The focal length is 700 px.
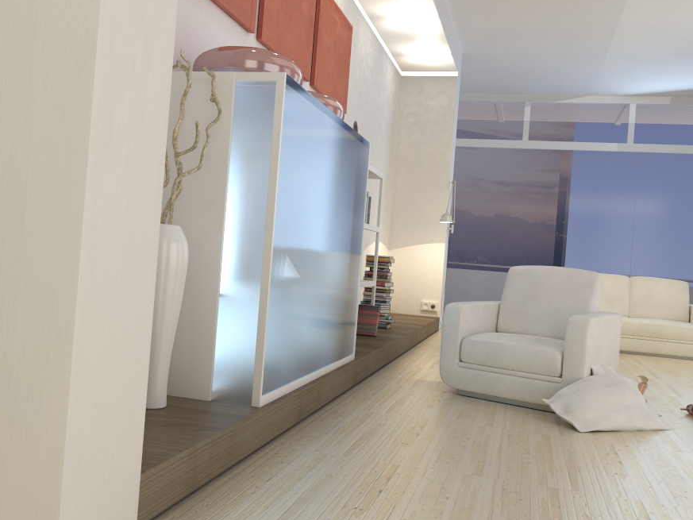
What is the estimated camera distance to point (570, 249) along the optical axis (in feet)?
35.7

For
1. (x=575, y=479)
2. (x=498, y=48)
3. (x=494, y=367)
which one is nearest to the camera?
(x=575, y=479)

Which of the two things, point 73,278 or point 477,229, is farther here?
point 477,229

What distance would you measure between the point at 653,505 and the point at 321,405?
171 cm

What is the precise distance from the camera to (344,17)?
6070 mm

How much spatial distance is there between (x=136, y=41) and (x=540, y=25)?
276 inches

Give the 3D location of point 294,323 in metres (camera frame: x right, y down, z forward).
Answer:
(-0.24, 0.30, 3.29)

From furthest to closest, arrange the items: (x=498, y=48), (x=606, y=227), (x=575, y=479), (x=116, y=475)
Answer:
(x=606, y=227) → (x=498, y=48) → (x=575, y=479) → (x=116, y=475)

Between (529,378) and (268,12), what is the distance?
2.75m

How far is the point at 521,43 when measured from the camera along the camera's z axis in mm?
8572

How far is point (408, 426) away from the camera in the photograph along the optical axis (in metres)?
3.50

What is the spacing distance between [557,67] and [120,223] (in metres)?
8.76

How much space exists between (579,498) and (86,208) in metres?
1.99

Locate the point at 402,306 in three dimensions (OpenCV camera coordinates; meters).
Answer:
(0.70, 0.59, 8.90)

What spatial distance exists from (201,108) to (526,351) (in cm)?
239

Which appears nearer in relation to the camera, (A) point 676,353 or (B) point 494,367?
(B) point 494,367

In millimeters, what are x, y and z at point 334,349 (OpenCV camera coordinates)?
(-68, 512, 4029)

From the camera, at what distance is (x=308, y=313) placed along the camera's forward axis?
137 inches

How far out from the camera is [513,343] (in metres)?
4.26

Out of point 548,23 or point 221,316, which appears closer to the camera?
point 221,316

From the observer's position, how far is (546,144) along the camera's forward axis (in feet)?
36.0

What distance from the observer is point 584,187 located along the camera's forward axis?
35.6 feet

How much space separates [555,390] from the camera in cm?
410
